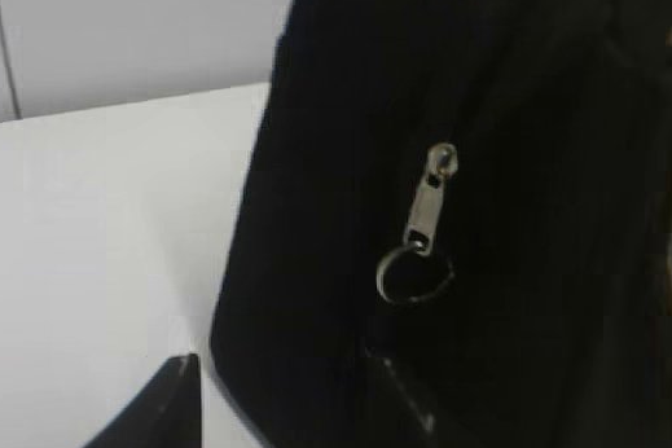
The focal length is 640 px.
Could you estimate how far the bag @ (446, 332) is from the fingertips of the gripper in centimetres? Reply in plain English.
My estimate: 7.4 centimeters.
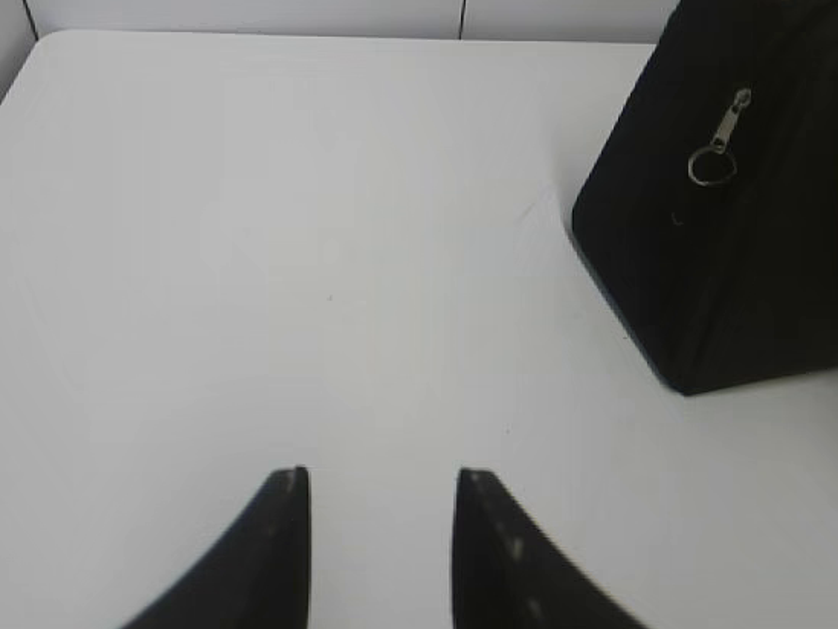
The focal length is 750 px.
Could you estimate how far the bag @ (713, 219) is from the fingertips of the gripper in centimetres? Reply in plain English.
My estimate: 32.2 centimeters.
